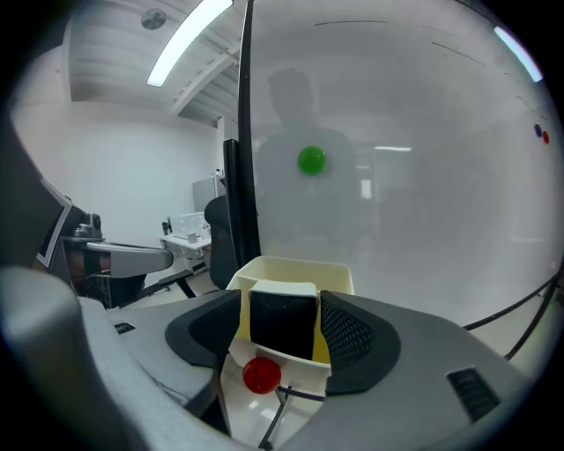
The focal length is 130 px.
### Camera-to-eraser @ (282, 321) range, in m?
0.078

### Which one is deeper in the image, the spot at pixel (264, 247) or the spot at pixel (382, 170)?
spot at pixel (264, 247)

### Tell me if the spot at pixel (337, 164) is nearer to the camera than 0.08 m.
No

